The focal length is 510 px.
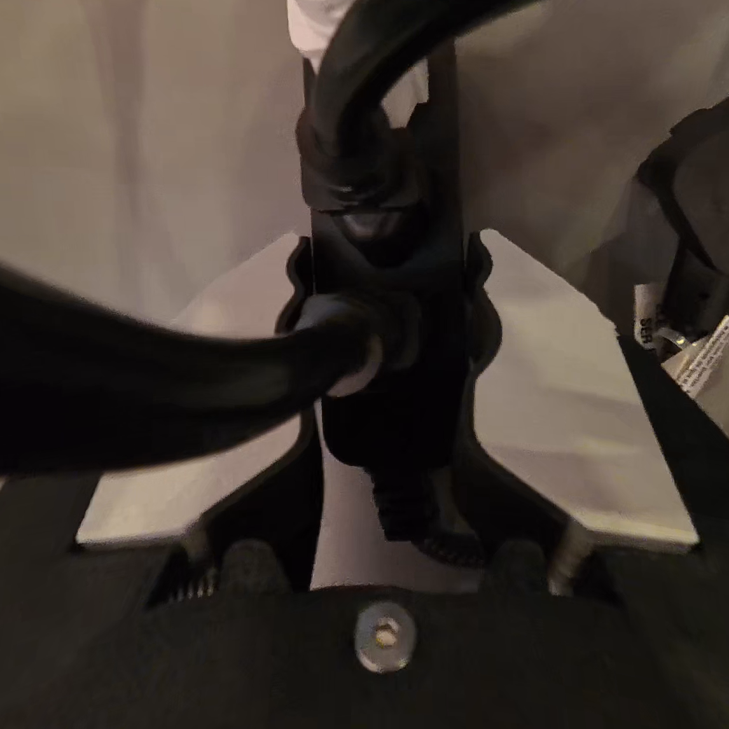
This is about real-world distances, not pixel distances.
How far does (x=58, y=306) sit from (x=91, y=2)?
6.45 inches

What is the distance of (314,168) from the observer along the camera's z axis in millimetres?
78

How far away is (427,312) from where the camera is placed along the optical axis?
11.3cm

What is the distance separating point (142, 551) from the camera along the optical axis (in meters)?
0.066

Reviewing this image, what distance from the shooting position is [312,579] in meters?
0.173

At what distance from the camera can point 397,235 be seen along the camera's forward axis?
0.330 feet

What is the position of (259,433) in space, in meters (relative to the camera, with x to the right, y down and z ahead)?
(-0.011, 0.007, 0.056)

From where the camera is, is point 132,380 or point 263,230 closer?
point 132,380

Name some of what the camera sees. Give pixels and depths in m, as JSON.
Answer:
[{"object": "narrow black power strip", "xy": [442, 145], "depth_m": 0.113}]

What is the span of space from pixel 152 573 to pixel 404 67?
6.2 cm

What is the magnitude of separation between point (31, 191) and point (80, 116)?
28 millimetres

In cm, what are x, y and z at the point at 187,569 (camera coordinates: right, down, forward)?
(-2.1, 2.4, 6.8)

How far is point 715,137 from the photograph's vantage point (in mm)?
94

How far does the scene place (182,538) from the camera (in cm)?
6.6

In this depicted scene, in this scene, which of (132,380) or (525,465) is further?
(525,465)

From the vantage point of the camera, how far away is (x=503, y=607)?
0.055m

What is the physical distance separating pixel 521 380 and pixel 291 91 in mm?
114
